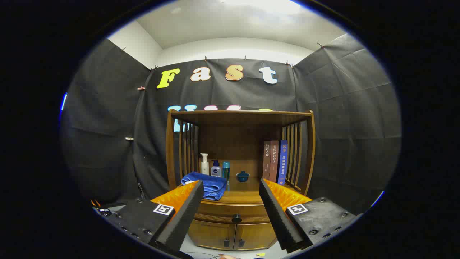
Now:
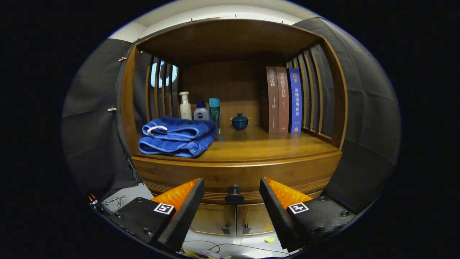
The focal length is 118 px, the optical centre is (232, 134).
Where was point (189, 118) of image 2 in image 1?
[208, 172]
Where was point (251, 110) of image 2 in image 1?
[252, 166]
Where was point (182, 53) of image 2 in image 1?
[204, 122]
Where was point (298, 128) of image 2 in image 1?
[282, 182]
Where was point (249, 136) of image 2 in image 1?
[249, 187]
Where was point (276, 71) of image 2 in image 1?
[271, 144]
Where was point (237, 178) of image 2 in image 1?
[240, 211]
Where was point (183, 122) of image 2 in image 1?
[206, 177]
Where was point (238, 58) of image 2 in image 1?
[245, 125]
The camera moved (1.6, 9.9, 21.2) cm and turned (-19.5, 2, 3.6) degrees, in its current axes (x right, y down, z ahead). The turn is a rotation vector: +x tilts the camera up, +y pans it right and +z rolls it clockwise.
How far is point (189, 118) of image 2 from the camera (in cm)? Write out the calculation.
Match in image 1: (208, 172)
Lens distortion: too large to triangulate
Depth by eye ≈ 42.0 cm
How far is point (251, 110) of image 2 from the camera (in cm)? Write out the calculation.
Match in image 1: (252, 166)
Lens distortion: too large to triangulate
Depth by eye ≈ 52.4 cm
